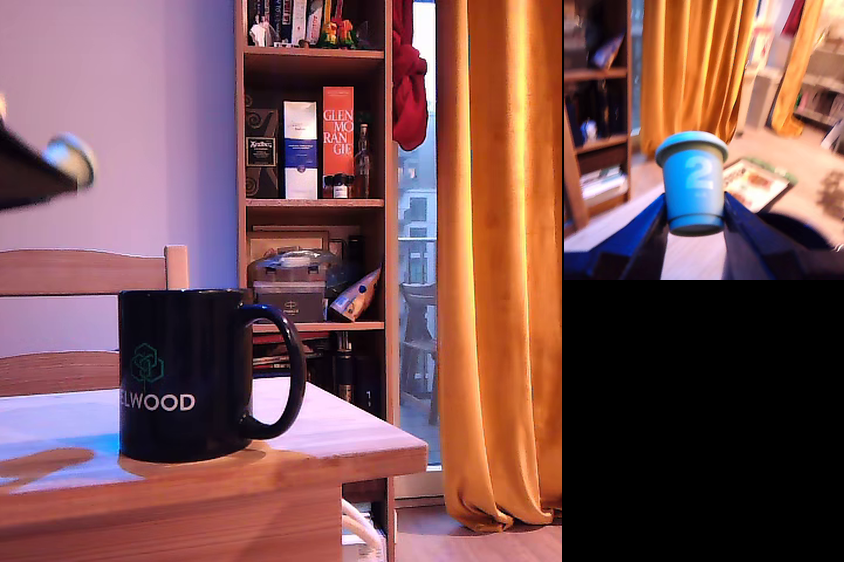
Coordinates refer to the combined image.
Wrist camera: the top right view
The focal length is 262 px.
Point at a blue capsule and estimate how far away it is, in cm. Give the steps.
Position in the image: (692, 182)
Opposite edges: (691, 130), (691, 236)
Apparent size = 236 - 130 = 106 px
Real size ~ 4.7 cm
Distance from the camera = focal length * real size / apparent size = 262 * 4.7 / 106 = 11.6 cm
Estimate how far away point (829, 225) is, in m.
1.44
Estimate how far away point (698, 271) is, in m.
0.28
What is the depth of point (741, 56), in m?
1.71
